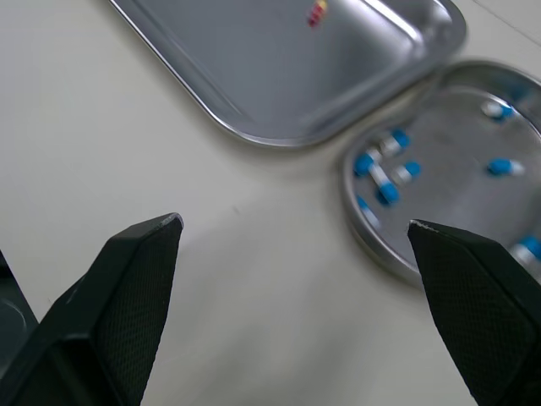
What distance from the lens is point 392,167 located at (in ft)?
0.62

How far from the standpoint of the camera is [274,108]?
201 millimetres

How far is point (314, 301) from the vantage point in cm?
15.1

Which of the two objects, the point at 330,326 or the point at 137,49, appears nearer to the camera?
the point at 330,326

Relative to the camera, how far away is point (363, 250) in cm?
16.7

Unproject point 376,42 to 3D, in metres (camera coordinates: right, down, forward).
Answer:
(0.081, -0.122, 0.243)

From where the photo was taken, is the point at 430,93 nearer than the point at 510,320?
No

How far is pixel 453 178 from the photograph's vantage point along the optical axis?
0.641 ft

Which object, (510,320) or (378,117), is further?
(378,117)

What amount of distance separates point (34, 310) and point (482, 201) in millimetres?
238

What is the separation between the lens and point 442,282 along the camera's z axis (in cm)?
8.2

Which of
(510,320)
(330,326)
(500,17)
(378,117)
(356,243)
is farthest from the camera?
(500,17)

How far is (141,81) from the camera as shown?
199mm

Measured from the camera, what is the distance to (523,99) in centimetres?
21.6

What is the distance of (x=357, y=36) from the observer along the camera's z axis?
0.798 ft

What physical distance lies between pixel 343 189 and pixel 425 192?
0.189 ft

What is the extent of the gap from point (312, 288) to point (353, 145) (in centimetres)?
8.1

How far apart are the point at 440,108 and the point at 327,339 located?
0.16 metres

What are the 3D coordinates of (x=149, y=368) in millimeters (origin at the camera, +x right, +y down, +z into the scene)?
(-27, 37, 74)

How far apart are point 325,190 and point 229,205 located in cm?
5.3

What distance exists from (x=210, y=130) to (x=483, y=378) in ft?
0.54

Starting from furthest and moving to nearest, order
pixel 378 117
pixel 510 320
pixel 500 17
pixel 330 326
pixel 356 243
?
pixel 500 17 > pixel 378 117 > pixel 356 243 > pixel 330 326 > pixel 510 320

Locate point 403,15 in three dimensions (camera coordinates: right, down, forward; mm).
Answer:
(107, -151, 255)
